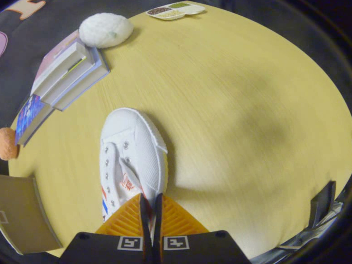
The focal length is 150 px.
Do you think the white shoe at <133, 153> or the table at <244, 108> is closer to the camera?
The white shoe
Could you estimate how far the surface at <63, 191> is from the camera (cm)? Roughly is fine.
About 22 cm
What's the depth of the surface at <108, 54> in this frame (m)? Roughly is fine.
About 0.30 m
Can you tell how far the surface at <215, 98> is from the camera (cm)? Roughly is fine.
About 20 cm
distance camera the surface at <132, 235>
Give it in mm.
About 69 mm
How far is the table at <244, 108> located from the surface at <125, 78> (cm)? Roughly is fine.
About 22 cm
